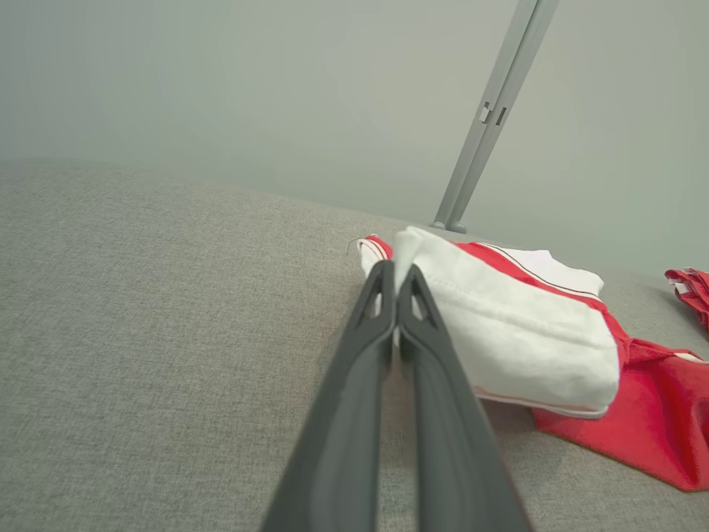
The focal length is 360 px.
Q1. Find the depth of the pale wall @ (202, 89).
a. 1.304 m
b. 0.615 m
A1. b.

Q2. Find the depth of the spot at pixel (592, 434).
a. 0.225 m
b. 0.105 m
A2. a.

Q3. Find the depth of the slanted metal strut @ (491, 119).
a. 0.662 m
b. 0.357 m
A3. a.

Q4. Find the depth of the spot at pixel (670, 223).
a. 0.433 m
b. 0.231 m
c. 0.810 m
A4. c.

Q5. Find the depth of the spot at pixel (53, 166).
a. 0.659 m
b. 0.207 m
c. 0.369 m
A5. c.

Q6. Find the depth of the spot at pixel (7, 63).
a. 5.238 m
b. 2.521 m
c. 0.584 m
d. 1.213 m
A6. c.

